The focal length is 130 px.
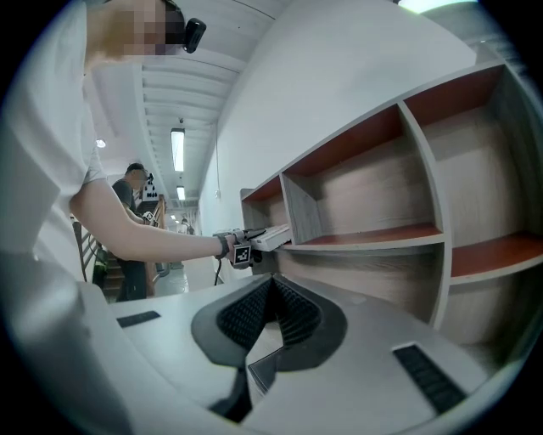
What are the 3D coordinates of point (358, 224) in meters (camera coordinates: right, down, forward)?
(0.233, 0.028, 0.307)

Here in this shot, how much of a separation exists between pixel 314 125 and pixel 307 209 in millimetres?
316

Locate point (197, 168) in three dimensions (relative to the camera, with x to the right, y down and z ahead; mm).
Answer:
(-2079, -1276, 3158)

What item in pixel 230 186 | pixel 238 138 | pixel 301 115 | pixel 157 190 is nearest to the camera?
pixel 301 115

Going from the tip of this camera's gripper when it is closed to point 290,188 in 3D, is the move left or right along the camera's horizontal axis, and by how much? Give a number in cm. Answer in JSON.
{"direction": "right", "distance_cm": 6.0}

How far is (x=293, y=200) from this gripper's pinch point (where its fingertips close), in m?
0.271

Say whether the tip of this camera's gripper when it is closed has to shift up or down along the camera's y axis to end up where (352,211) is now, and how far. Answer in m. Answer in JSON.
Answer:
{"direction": "up", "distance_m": 0.062}

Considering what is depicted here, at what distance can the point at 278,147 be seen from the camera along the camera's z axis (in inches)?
22.71

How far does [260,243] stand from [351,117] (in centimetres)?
47.0

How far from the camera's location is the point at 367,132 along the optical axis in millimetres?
193

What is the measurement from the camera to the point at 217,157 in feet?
5.415

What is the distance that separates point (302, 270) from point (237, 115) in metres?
1.366

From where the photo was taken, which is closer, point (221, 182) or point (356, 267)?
point (356, 267)

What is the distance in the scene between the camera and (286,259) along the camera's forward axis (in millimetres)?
568

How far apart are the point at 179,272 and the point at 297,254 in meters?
4.236

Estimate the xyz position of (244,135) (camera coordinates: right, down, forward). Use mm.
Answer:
(-211, -611, 888)

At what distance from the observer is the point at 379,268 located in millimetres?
255

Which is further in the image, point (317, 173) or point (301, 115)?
point (301, 115)

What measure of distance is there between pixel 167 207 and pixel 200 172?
182.3 cm

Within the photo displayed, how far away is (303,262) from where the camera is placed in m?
0.481

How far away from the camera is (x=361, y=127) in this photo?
181 millimetres

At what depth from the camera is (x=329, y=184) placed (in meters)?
0.370

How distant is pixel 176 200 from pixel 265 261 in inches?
183.16

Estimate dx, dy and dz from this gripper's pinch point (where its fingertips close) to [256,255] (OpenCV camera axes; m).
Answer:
(-0.044, 0.083, 0.308)

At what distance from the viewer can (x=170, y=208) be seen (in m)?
3.712

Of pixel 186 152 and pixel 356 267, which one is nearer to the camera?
pixel 356 267

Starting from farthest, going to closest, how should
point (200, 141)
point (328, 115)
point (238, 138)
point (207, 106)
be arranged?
1. point (200, 141)
2. point (207, 106)
3. point (238, 138)
4. point (328, 115)
